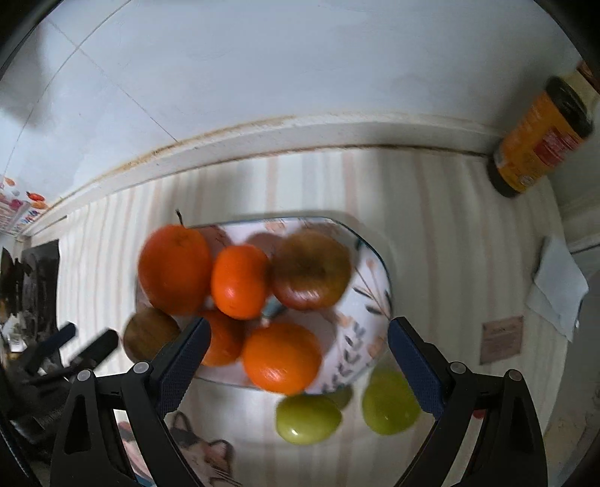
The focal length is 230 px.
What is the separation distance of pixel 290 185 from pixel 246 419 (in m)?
0.265

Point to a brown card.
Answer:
(500,338)

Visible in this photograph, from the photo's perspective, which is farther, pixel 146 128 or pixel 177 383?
pixel 146 128

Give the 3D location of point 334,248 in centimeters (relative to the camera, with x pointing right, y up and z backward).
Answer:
(2.5, 0.4, -16.4)

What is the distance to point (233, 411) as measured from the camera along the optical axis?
21.0cm

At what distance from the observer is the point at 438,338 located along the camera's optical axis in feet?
0.624

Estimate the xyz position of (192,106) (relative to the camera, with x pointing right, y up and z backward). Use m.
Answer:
(-0.106, 0.148, -0.181)

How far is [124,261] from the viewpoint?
272mm

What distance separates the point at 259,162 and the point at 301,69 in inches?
5.00

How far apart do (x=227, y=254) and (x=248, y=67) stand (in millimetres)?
160

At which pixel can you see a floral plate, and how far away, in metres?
[367,299], 0.196 metres

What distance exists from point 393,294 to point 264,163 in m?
0.200

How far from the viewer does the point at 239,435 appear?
0.203 metres

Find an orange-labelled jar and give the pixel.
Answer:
(539,138)

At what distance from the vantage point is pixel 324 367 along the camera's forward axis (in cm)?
19.2

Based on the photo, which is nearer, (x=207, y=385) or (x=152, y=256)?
(x=152, y=256)

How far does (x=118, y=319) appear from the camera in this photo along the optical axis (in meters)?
0.258

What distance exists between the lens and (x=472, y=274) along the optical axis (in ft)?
0.635

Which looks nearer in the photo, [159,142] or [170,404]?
[170,404]

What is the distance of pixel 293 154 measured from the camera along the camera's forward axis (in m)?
0.250
